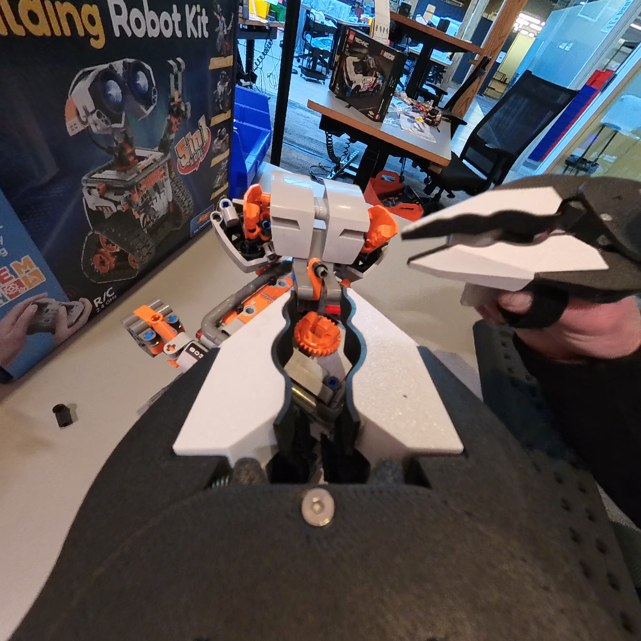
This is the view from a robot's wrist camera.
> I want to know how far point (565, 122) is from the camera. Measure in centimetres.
367.9
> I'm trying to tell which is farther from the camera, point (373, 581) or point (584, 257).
point (584, 257)
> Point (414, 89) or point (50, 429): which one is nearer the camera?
point (50, 429)
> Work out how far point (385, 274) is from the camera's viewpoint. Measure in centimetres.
41.4
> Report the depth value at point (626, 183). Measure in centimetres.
17.0
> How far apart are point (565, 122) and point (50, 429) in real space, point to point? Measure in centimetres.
570.6
